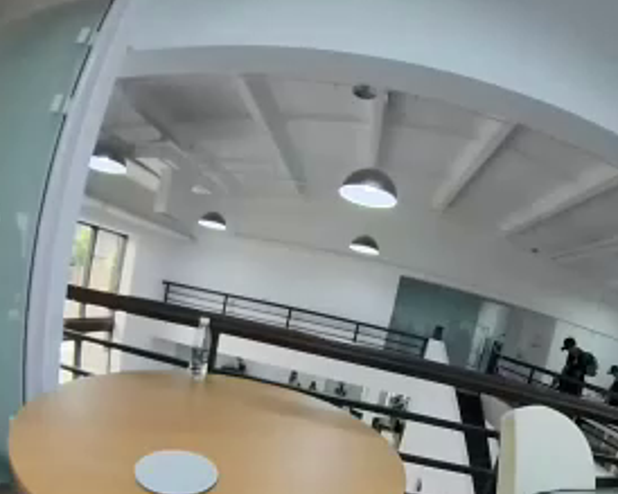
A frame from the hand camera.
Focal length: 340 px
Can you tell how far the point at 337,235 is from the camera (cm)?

around 678.0 cm

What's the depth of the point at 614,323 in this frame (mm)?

around 5685 mm

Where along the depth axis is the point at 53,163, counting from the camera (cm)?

around 127.0 cm

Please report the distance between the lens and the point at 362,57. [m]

around 1.440 m

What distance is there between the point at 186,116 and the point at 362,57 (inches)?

around 163.2 in

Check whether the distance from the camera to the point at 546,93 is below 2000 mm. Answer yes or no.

yes

